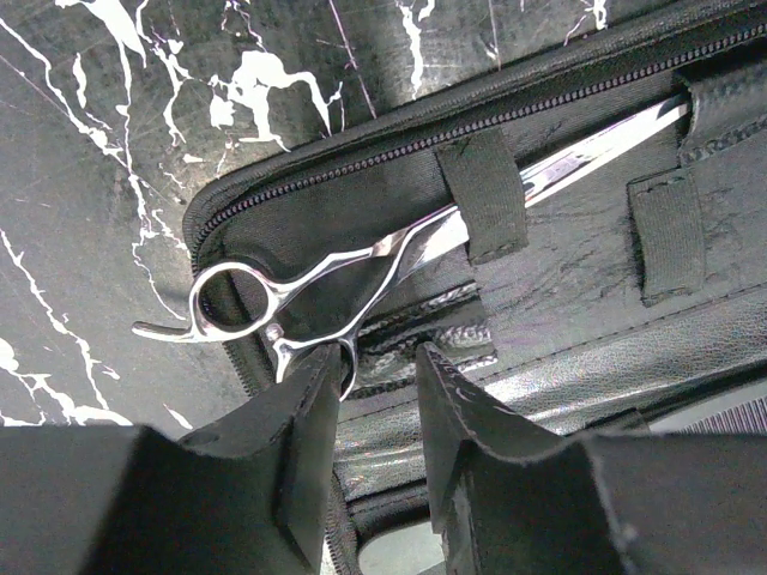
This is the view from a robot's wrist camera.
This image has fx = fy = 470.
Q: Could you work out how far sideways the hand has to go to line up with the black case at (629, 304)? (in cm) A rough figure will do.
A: 8 cm right.
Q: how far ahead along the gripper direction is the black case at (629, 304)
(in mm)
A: Roughly 12 mm ahead of the tips.
